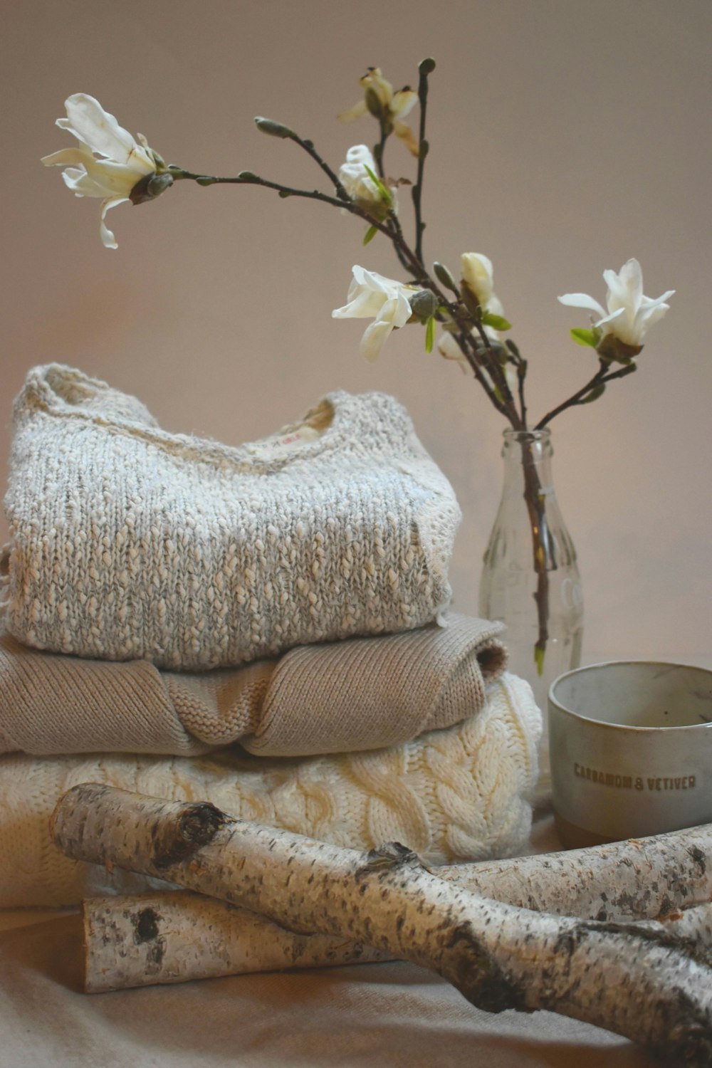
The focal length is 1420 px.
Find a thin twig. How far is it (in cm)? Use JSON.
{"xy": [421, 155], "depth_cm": 78.6}
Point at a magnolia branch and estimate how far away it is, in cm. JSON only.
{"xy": [587, 390], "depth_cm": 81.9}
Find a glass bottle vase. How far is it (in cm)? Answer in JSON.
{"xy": [534, 574], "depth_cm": 84.8}
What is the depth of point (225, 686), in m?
0.71
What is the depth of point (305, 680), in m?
0.69
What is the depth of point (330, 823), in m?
0.70
